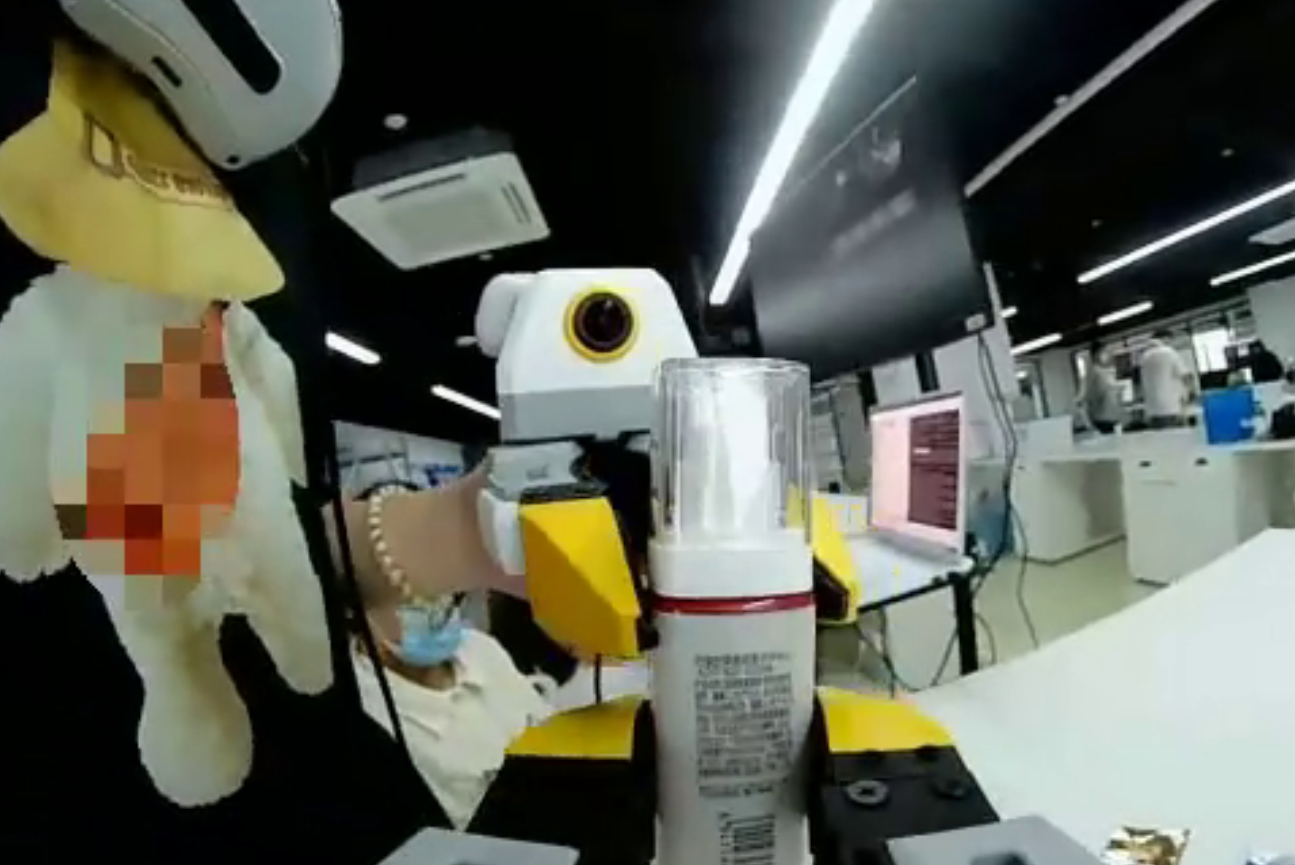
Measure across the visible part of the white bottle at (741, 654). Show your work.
Physical size ≈ 2.7 cm
Opposite edges: (653, 657), (813, 653)
Apparent size = √((813 − 653)² + (657 − 653)²) = 160 px
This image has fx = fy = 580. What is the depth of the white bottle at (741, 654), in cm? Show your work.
Distance = focal length × physical size ÷ apparent size = 580 × 2.7 ÷ 160 = 9.8 cm
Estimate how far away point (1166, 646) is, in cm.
54.7
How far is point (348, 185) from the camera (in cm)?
208.8
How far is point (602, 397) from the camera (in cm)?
20.3
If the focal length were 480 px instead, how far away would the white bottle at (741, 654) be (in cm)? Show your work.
Distance = focal length × physical size ÷ apparent size = 480 × 2.7 ÷ 160 = 8.1 cm
